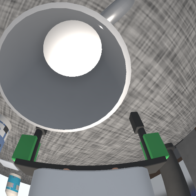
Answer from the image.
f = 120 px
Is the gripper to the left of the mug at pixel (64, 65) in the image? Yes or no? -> no
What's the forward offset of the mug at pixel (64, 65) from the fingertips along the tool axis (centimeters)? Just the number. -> 5.0
